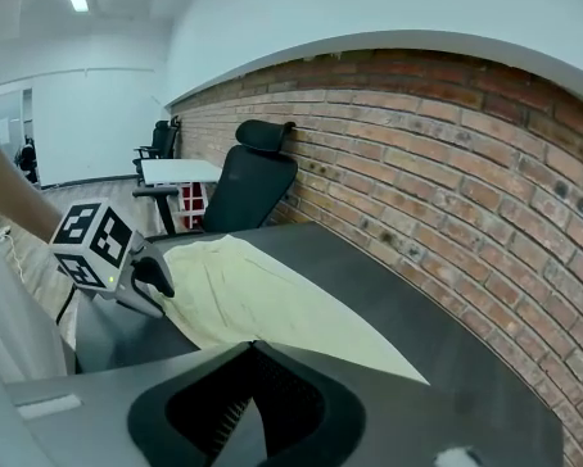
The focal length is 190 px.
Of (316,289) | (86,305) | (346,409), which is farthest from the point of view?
(316,289)

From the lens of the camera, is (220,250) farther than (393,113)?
No

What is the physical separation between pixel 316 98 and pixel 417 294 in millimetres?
819

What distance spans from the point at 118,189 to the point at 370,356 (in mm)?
3750

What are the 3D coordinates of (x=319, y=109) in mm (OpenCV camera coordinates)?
(129, -513, 751)

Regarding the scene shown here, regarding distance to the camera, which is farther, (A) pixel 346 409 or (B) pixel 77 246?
(B) pixel 77 246

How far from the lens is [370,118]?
611 millimetres

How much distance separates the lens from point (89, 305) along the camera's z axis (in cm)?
22.2

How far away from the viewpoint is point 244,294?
0.372 metres

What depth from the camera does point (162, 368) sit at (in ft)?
0.173

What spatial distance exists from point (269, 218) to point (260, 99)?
0.709 m

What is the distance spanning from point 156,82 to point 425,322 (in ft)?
14.375

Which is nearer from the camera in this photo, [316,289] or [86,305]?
[86,305]

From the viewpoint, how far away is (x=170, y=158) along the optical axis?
2.431 metres

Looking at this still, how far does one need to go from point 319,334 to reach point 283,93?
1050 mm

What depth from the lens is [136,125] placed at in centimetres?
254.8

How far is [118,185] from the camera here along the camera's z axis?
8.353 feet

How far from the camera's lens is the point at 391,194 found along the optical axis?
60.7 centimetres

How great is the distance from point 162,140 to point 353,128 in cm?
314.7

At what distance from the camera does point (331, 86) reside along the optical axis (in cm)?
68.6

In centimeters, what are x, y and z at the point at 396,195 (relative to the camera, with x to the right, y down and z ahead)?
(33.2, -12.0, 59.6)

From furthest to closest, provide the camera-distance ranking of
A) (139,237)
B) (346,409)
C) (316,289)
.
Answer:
1. (316,289)
2. (139,237)
3. (346,409)

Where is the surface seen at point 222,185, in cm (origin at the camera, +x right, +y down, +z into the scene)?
(-36.8, -26.9, 100.6)
